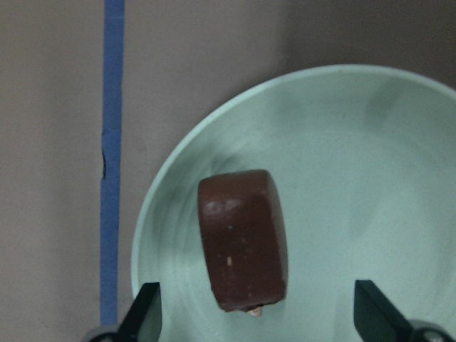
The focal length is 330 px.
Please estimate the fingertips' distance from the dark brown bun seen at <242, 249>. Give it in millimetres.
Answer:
36
